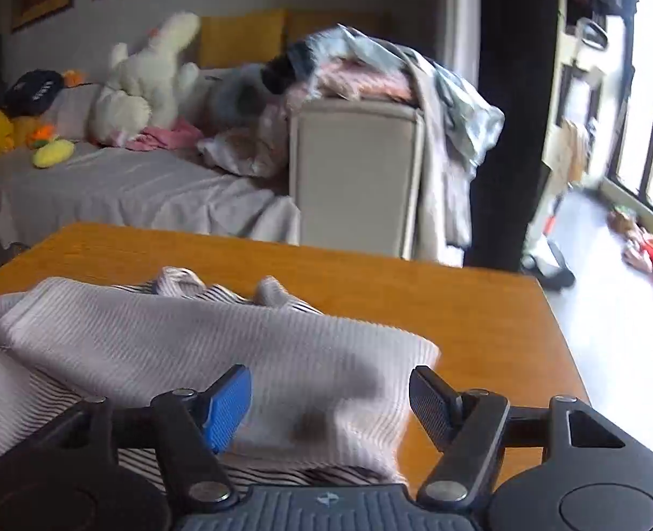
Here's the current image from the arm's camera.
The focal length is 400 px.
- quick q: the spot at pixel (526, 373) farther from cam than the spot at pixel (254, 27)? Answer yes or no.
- No.
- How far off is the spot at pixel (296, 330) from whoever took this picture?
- The estimated depth of the spot at pixel (296, 330) from the camera is 0.23 metres.
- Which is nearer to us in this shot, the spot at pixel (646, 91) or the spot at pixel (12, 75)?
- Of the spot at pixel (646, 91) and the spot at pixel (12, 75), the shallower in depth is the spot at pixel (12, 75).
